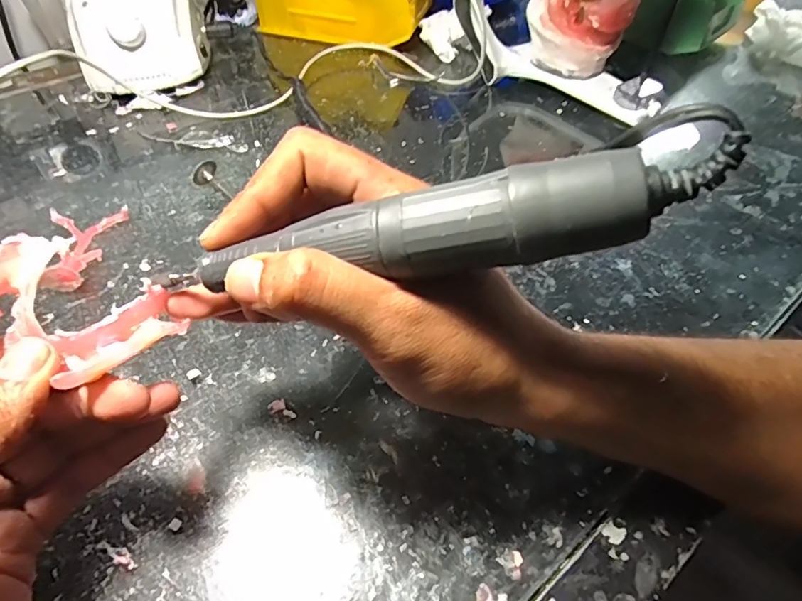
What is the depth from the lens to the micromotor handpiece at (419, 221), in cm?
15.4
